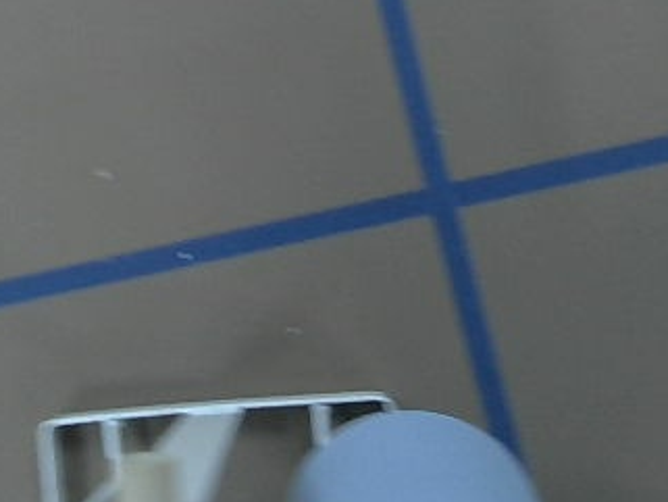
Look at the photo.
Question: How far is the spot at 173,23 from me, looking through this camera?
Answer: About 0.380 m.

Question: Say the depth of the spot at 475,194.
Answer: About 0.381 m.

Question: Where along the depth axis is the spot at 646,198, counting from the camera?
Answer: About 0.382 m.

